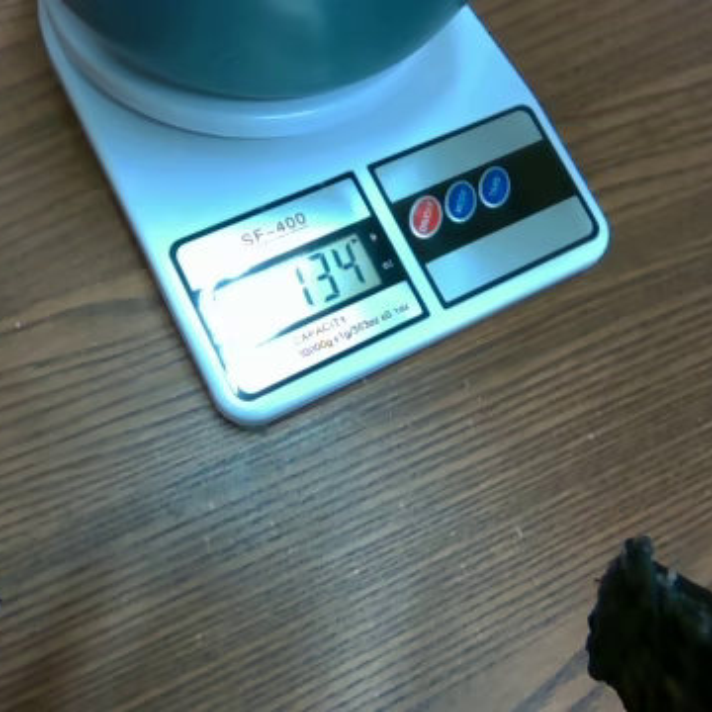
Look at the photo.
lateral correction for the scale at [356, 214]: Right
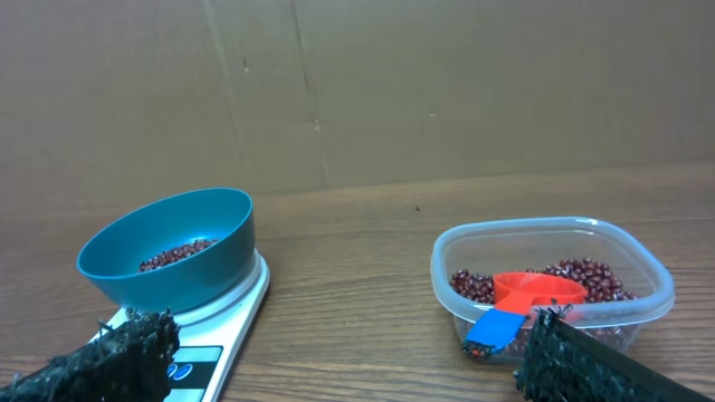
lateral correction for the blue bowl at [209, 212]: Left
